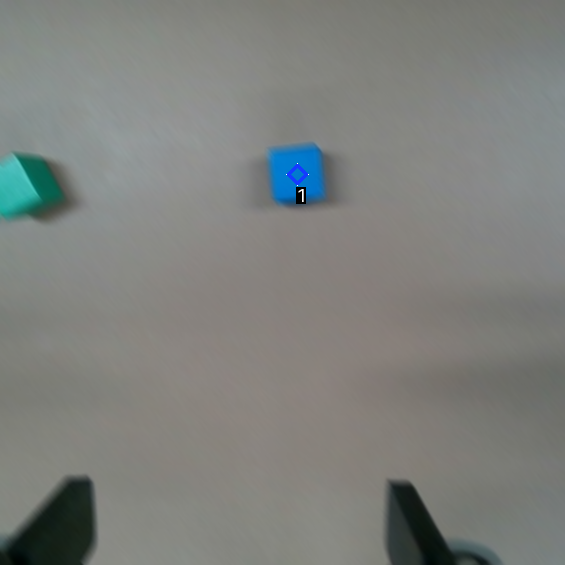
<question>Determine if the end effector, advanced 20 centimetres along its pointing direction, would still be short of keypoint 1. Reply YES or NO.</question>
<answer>YES.</answer>
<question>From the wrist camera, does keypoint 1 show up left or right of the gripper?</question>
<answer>Right.</answer>
